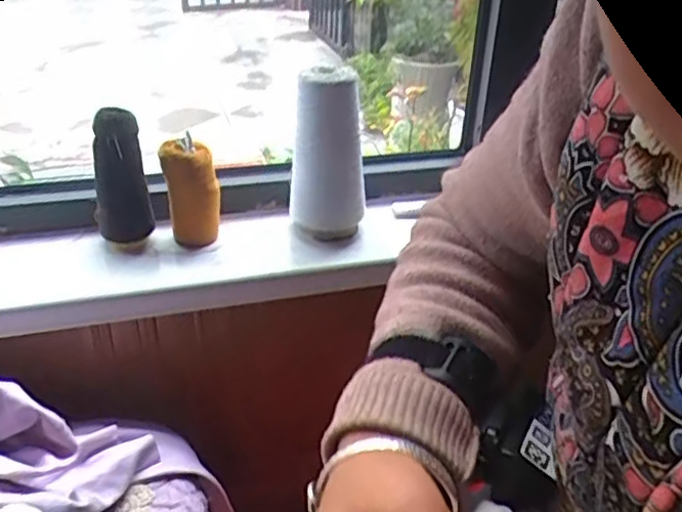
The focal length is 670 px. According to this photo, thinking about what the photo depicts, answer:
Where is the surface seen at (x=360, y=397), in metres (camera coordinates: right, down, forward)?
(0.010, 0.068, 0.318)

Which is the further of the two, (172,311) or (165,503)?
(172,311)

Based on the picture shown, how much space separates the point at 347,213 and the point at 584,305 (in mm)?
533

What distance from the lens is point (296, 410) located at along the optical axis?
0.93 meters

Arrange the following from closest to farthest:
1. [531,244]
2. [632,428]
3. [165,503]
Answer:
[632,428], [531,244], [165,503]

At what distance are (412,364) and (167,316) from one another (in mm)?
453

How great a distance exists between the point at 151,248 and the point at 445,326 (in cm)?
48.8

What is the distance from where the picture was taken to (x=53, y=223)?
810 millimetres

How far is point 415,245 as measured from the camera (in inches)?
16.61

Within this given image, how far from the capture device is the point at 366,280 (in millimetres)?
775

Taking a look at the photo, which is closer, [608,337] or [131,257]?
[608,337]

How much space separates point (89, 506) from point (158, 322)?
0.22m

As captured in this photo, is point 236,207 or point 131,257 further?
point 236,207

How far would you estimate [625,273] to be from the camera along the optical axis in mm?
236

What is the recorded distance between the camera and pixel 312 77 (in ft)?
2.33

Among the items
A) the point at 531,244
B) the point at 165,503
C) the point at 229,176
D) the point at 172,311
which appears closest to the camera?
the point at 531,244

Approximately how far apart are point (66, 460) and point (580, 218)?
484 millimetres

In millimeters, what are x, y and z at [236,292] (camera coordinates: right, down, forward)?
(-112, 39, 713)

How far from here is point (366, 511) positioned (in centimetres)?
24.8

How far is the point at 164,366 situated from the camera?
774 millimetres

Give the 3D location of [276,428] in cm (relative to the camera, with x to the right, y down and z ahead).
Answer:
(-8.9, 23.9, 92.1)

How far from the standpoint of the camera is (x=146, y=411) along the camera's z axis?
2.603 feet

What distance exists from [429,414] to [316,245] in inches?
18.39
